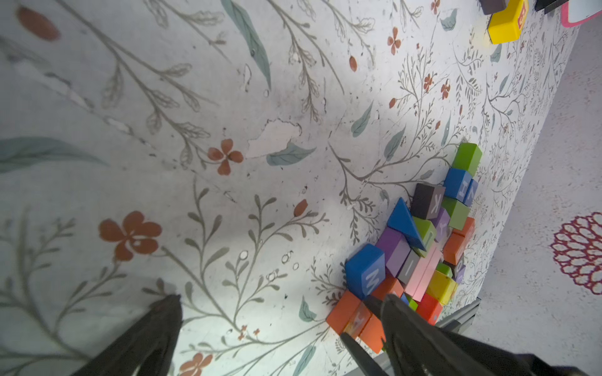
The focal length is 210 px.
> Measure how far the block near (356, 321) is from the gripper's fingertips. Report lengths in cm.
10.4
